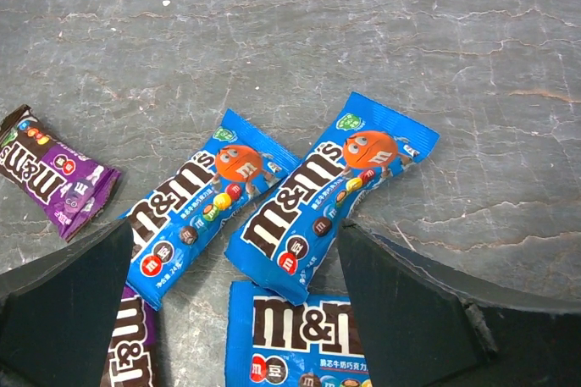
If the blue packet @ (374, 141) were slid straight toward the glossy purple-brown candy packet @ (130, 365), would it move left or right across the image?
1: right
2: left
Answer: 2
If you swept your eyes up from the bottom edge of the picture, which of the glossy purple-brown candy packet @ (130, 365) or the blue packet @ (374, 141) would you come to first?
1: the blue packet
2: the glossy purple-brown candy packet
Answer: 2
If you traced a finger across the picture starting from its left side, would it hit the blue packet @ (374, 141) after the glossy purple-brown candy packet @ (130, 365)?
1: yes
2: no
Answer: 1
